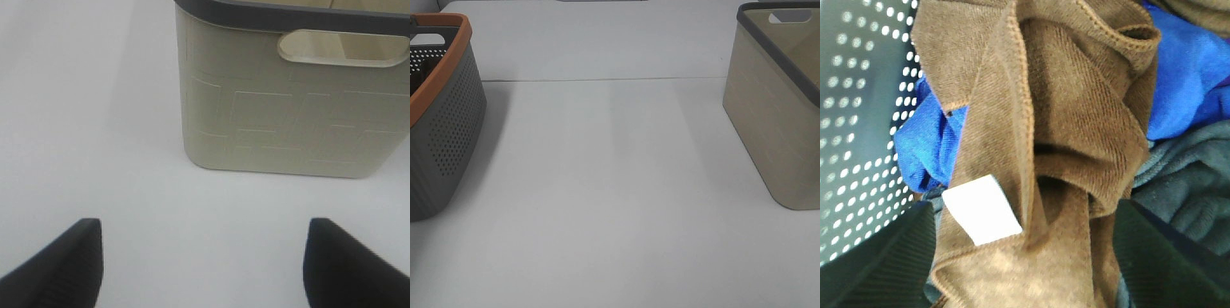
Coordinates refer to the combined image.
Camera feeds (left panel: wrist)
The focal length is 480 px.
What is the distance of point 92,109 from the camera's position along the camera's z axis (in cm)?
41.0

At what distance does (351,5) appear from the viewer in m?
0.416

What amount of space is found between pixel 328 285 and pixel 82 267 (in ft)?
0.177

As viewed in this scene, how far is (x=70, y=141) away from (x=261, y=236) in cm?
16.9

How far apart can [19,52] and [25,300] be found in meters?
0.419

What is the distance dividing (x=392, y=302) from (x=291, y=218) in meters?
0.276

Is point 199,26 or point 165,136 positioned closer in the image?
point 199,26

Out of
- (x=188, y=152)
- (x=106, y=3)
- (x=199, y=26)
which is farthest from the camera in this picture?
(x=106, y=3)

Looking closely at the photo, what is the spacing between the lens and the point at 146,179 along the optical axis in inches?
14.40

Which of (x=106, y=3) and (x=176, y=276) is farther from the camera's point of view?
(x=106, y=3)

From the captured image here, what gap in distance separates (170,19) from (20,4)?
0.155 meters

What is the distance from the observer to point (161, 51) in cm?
46.6

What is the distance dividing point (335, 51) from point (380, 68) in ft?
0.699

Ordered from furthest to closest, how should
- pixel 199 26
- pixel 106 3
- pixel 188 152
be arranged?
pixel 106 3 → pixel 188 152 → pixel 199 26

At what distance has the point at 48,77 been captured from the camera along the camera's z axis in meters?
0.432

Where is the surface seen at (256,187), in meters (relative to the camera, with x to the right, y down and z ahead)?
(0.040, 0.026, 0.367)

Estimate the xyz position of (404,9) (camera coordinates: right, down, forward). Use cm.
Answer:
(13.7, -9.9, 33.8)

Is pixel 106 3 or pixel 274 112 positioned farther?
pixel 106 3

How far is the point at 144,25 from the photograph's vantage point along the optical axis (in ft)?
1.609

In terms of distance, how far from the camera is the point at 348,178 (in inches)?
14.73

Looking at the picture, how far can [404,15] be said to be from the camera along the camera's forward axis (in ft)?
0.750

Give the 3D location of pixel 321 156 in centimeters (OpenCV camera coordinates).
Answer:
(8.4, 0.2, 34.6)

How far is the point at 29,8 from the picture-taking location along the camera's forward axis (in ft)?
1.632
